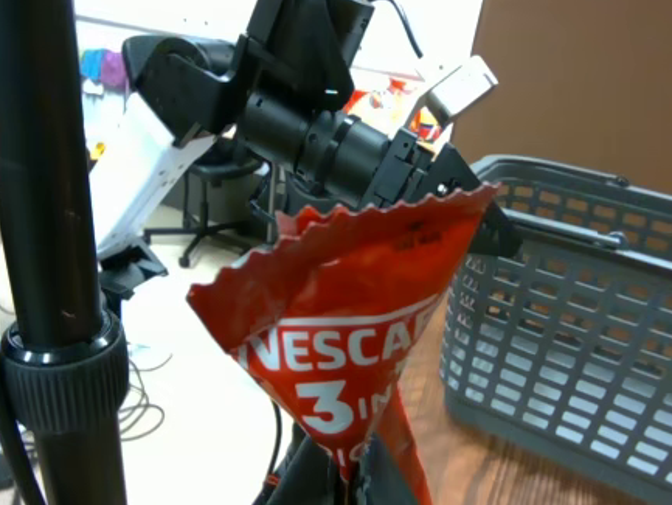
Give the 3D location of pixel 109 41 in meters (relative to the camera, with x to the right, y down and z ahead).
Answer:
(-1.261, -1.175, 2.825)

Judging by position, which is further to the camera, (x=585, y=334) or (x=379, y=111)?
(x=379, y=111)

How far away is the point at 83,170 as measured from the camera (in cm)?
13.4

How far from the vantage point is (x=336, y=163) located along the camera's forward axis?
345 millimetres

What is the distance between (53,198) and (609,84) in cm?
84.2

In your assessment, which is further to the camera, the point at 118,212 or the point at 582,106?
the point at 582,106

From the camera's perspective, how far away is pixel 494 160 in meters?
0.66

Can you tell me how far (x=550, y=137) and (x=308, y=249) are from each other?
0.86 metres

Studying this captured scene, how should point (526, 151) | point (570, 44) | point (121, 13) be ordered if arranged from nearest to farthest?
point (570, 44) < point (526, 151) < point (121, 13)

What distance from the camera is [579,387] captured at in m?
0.50

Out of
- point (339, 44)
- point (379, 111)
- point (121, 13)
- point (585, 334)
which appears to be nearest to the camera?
point (339, 44)

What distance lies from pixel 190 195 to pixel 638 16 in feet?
7.30

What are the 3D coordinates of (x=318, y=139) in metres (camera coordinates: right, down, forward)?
(-0.011, -0.077, 0.344)

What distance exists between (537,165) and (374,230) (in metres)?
0.67

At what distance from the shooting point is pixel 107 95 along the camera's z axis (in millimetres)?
2847

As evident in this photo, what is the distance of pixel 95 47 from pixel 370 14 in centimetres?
303.3

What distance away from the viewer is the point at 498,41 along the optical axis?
0.82 meters

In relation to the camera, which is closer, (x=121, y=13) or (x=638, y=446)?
(x=638, y=446)

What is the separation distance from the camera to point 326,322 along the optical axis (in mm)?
71

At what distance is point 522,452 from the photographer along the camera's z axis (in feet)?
1.85

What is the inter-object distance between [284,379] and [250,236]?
2.73m

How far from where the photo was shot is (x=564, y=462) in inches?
21.53

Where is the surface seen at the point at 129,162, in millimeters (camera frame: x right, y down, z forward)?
(-168, -73, 412)
